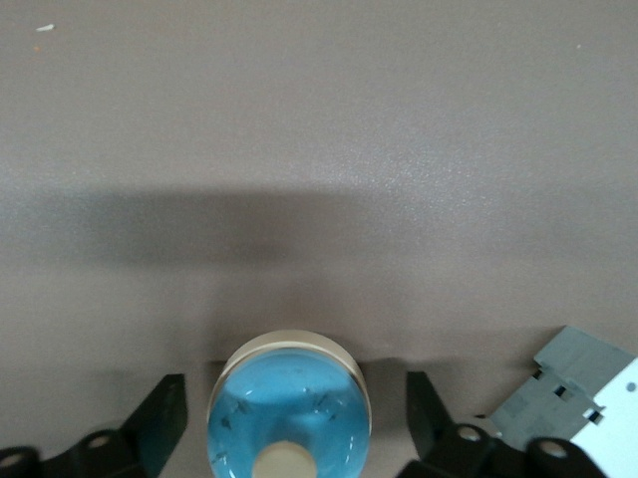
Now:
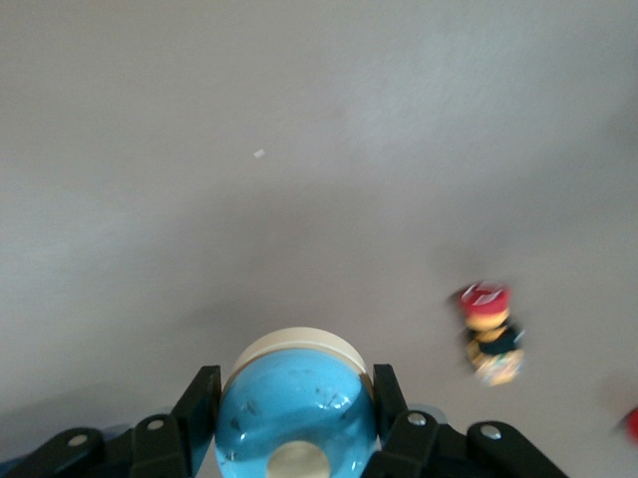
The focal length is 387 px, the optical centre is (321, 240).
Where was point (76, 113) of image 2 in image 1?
out of view
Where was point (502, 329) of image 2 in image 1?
out of view
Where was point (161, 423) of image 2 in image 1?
on the gripper
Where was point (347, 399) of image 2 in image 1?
moved
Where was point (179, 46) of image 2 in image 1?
out of view
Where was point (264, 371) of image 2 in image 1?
moved
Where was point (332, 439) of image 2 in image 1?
moved
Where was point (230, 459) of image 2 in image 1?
moved
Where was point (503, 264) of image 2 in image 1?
out of view
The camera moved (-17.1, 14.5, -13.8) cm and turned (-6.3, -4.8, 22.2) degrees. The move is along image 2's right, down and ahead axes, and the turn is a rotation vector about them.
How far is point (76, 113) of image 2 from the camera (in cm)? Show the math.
Same point in image 1: out of view, so can't triangulate
Estimated depth ≈ 30.3 cm
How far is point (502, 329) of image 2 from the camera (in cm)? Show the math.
Same point in image 1: out of view, so can't triangulate
Estimated depth ≈ 31.1 cm
